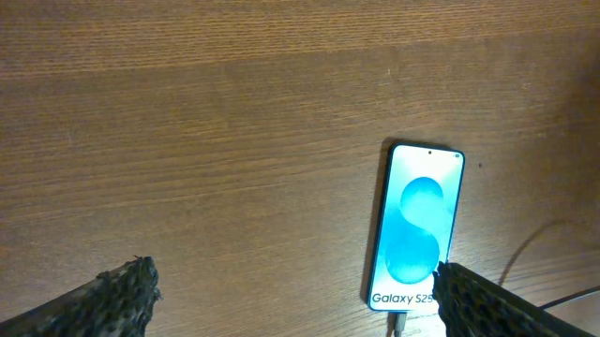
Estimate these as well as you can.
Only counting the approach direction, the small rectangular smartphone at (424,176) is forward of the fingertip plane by eighteen centimetres.
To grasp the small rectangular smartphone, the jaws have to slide right.
